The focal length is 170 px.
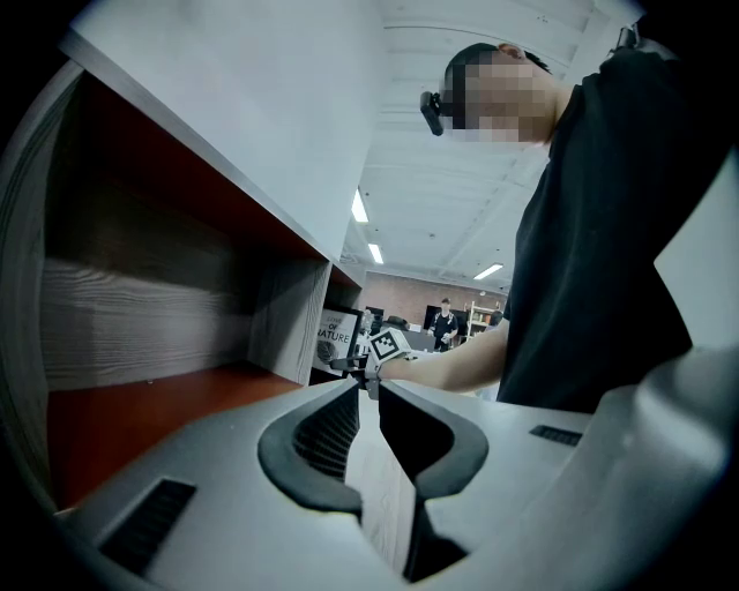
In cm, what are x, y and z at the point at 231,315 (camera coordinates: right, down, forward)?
(-22.2, 3.4, 23.5)

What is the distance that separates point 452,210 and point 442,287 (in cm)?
230.7

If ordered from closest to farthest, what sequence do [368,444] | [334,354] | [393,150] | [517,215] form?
[334,354]
[368,444]
[393,150]
[517,215]

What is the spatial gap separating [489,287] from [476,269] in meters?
0.690

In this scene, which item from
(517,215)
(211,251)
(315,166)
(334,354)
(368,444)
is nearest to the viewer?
(211,251)

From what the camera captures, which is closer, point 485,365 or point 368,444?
point 485,365

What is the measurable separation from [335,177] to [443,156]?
5.501ft

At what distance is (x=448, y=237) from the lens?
3032 millimetres

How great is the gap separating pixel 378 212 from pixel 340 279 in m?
2.753

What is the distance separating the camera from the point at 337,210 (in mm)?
544

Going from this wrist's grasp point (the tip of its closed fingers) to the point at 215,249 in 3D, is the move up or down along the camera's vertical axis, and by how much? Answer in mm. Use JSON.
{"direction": "up", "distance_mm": 116}

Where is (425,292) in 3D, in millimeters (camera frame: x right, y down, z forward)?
(1392, -54, 4284)

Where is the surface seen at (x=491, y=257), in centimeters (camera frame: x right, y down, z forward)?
(264.1, -80.5, 332.7)

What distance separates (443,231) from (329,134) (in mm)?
2985

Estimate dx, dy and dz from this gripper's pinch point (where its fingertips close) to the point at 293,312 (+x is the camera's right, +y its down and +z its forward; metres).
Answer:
(-0.127, -0.026, 0.148)

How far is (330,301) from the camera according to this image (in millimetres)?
514

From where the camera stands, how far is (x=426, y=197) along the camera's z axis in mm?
2159

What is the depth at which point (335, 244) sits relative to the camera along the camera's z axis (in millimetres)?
577

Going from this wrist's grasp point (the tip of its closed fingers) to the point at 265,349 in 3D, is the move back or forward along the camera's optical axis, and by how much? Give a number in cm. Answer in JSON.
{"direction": "forward", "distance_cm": 15.0}

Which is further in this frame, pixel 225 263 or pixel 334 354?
pixel 334 354

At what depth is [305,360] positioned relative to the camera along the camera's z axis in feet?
0.805

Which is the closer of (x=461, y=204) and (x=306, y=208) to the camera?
(x=306, y=208)

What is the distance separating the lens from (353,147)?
0.541 metres

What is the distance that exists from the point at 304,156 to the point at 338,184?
0.678 feet

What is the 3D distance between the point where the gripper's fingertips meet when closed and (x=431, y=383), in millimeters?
277

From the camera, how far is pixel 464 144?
4.004 feet

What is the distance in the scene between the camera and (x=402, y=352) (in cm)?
36.6
